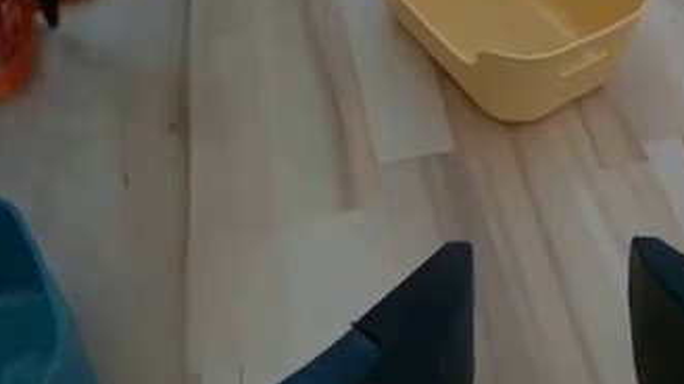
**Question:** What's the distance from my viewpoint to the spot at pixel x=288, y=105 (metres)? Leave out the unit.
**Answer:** 0.381

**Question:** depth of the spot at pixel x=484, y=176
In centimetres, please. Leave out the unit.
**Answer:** 33.6

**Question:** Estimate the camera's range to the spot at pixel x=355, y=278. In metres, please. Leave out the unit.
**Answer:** 0.312

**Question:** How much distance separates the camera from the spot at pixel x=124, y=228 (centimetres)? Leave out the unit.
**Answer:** 34.5

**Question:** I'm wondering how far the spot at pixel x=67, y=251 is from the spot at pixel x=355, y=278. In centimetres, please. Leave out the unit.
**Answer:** 13.4

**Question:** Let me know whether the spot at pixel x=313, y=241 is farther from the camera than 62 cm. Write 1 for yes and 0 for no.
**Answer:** 0

